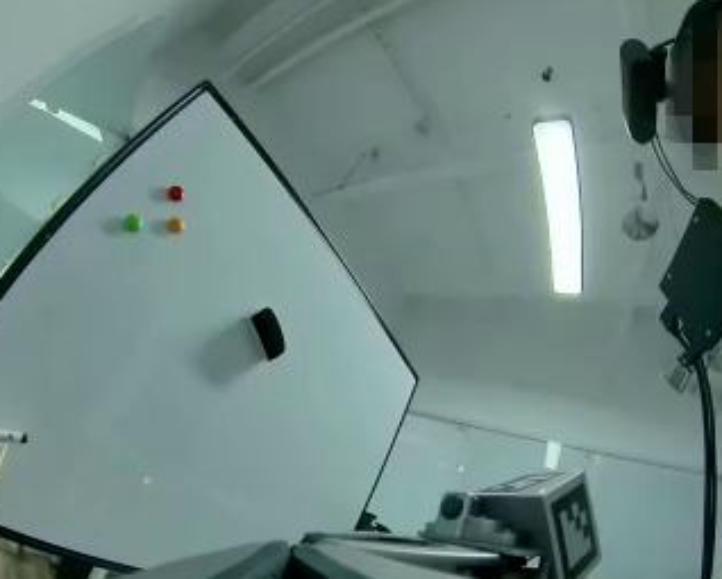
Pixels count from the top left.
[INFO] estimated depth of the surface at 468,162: 250.9 centimeters
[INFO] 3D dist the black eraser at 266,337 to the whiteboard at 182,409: 21.9 centimeters
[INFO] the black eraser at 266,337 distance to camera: 66.2 centimeters
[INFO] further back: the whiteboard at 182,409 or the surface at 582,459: the surface at 582,459
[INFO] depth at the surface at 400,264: 380.7 centimeters
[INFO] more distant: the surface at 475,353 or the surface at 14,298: the surface at 475,353
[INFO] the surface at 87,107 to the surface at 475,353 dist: 366.4 centimeters
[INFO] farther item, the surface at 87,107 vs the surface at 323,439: the surface at 87,107
